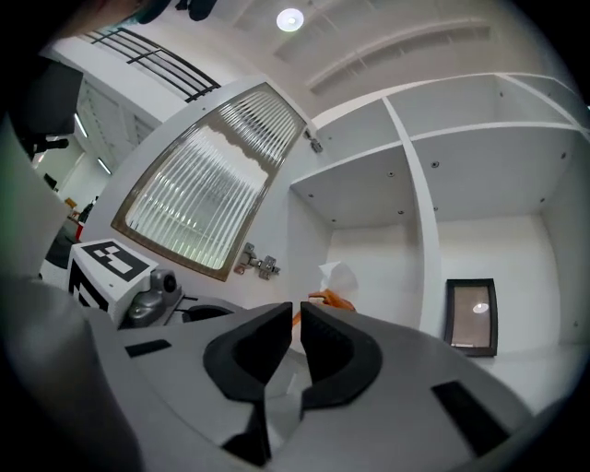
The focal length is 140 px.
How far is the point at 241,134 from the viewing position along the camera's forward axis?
26.9cm

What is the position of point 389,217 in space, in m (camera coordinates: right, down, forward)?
(0.251, -0.047, 0.334)

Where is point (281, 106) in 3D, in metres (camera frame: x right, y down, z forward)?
(-0.048, -0.418, 0.359)

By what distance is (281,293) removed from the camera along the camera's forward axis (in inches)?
12.49

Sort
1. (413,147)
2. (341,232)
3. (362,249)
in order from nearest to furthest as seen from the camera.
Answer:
(413,147) < (362,249) < (341,232)

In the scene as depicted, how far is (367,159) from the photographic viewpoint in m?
0.22

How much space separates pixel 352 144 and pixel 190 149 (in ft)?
1.77

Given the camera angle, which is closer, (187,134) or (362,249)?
(187,134)

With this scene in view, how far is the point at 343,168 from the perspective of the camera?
0.846ft

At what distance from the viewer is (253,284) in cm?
26.6

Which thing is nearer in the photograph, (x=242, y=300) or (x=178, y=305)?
(x=178, y=305)

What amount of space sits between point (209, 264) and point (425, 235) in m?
0.30

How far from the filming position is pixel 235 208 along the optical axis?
25.5 cm

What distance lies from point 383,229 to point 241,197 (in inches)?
15.32

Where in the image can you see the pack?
(334, 297)

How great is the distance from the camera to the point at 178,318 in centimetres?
8.9

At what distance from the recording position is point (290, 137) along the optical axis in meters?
0.37

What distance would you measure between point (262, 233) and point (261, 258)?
0.05 metres
